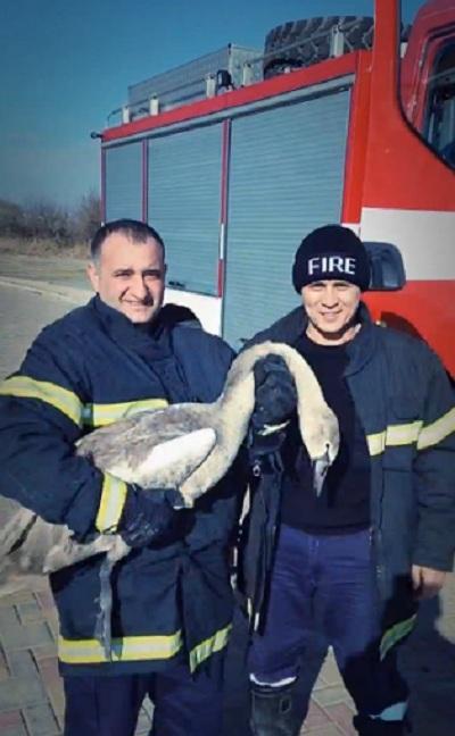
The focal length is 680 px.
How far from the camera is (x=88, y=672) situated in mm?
1833

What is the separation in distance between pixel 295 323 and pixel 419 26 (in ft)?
9.60

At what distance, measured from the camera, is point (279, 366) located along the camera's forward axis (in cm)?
205

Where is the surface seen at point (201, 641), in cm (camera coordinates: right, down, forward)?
(-7, 78, 195)

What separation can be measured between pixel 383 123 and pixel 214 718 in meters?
3.35

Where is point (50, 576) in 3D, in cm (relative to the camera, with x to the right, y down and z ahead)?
(-49, 58, 187)

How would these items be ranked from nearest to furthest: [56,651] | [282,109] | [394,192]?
[56,651] → [394,192] → [282,109]

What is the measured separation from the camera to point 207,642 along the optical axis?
6.46 ft

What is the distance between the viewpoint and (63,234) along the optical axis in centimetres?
4075

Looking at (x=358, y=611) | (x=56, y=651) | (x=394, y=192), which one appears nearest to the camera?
(x=358, y=611)

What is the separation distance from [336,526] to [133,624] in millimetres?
755

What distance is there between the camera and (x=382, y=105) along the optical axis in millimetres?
4066

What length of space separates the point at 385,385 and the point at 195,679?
107 cm

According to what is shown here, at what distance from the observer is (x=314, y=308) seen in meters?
2.26

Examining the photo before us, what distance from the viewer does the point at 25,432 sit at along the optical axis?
162 cm

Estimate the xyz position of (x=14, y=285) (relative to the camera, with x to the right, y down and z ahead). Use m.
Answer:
(-6.12, -2.37, 19.48)

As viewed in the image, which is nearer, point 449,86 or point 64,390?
point 64,390

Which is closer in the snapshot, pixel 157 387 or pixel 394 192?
pixel 157 387

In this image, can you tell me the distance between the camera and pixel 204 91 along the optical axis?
266 inches

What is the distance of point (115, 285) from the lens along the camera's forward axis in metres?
1.88

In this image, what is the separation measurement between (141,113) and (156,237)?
6904 millimetres

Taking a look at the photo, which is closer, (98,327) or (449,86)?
(98,327)

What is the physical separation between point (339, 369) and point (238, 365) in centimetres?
41
